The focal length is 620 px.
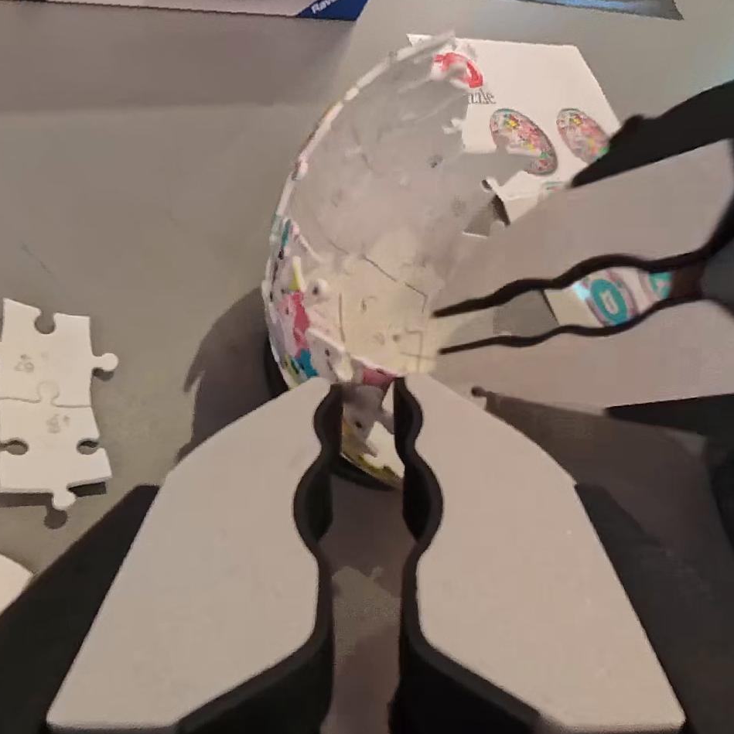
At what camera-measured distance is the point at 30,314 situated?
0.19m

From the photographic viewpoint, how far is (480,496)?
0.297ft

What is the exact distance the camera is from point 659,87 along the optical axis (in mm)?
469

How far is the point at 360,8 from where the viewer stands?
322 mm

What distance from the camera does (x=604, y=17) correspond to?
470 mm

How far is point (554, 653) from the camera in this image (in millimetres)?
66

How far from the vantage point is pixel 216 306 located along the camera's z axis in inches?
8.84

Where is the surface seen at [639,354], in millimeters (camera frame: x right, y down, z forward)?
(76, -2, 173)

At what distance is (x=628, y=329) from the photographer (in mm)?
175

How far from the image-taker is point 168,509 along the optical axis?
0.09 m
